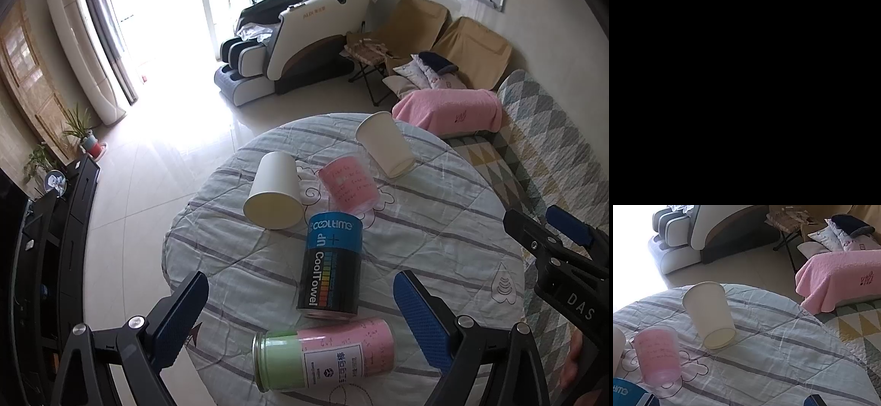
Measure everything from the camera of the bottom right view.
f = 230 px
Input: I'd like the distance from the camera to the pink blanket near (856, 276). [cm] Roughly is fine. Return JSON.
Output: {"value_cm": 76}
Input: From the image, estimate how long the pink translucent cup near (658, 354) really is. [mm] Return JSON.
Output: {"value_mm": 85}
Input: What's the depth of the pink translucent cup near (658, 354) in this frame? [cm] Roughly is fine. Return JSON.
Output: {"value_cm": 29}
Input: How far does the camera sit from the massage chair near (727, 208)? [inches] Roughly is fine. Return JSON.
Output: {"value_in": 58}
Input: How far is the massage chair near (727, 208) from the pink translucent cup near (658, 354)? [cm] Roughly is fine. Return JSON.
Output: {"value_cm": 153}
